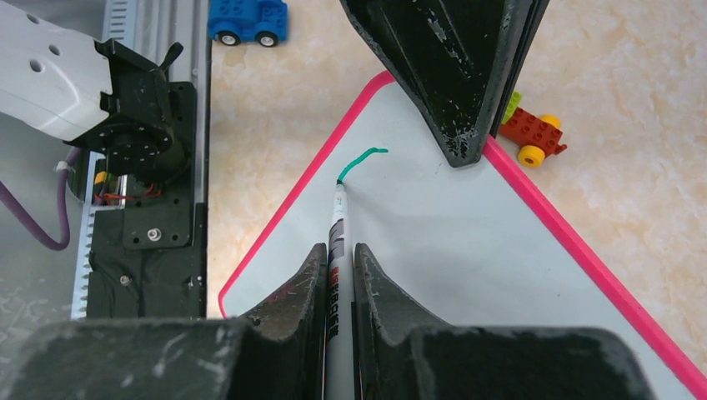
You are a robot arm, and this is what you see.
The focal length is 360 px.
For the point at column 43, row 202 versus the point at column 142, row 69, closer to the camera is the point at column 142, row 69.
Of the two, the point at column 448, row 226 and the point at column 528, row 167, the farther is the point at column 528, row 167.
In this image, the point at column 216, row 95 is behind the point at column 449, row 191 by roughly 28.5 centimeters.
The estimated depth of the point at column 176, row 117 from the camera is 41.8 centimeters.
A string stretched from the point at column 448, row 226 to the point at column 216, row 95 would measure 37.6 centimeters.
